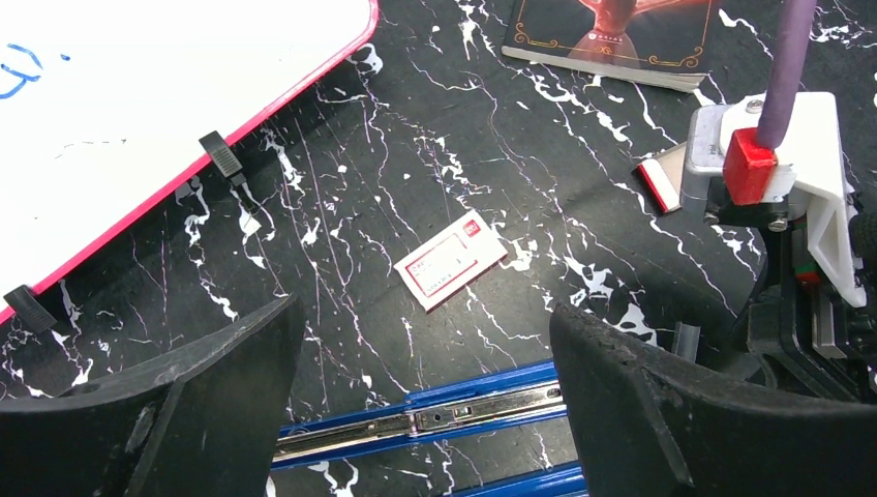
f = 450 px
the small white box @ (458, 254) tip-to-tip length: 0.068 m
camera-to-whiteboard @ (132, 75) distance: 0.266 m
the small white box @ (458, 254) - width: 0.039 m
